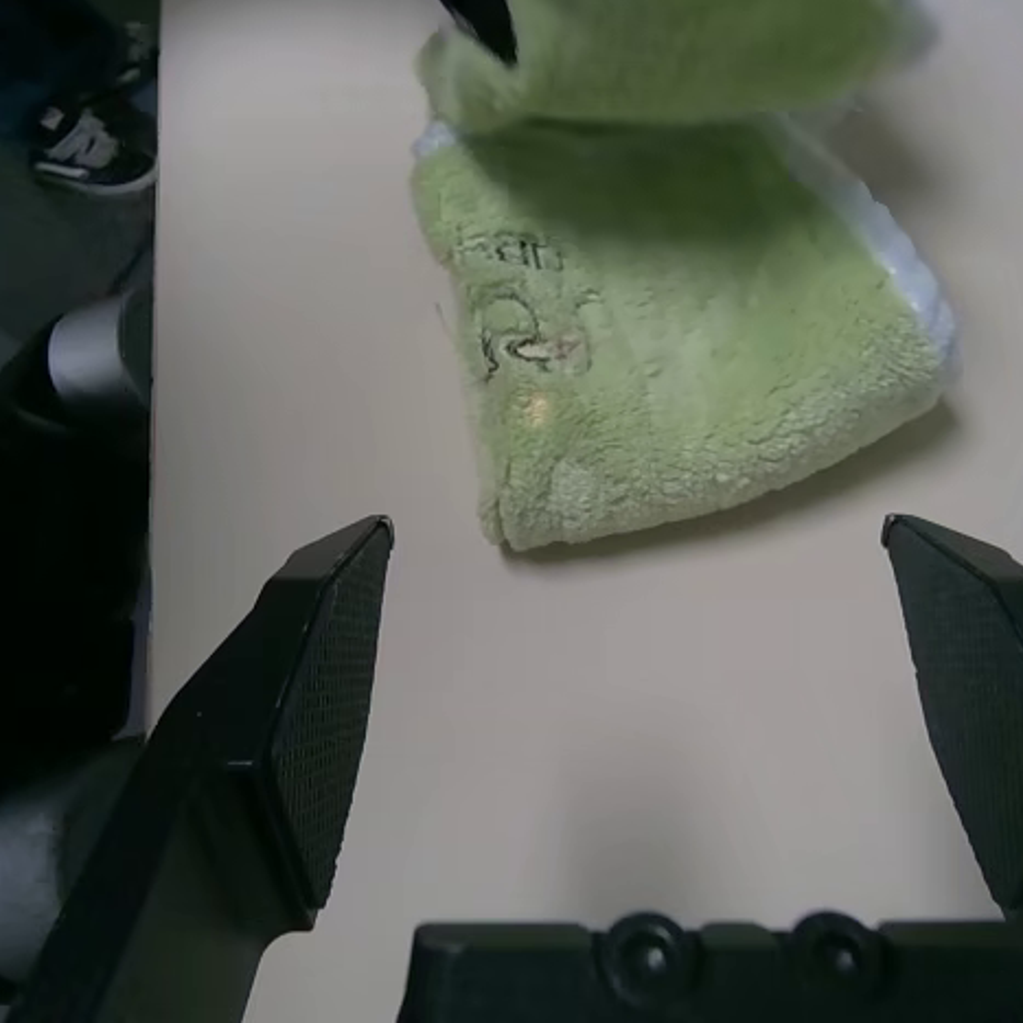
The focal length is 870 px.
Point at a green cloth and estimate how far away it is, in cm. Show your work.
Pixel: (688, 338)
Edge pixels: (462, 348), (878, 261)
Apparent size = sqrt((878 - 462)**2 + (348 - 261)**2) = 425 px
Actual size ~ 10.5 cm
Distance from the camera = focal length * actual size / apparent size = 870 * 10.5 / 425 = 21.5 cm
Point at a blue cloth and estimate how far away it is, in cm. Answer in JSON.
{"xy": [16, 38], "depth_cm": 107.5}
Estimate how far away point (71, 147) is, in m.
1.174
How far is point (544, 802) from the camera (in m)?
0.201
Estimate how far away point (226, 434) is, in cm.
25.6
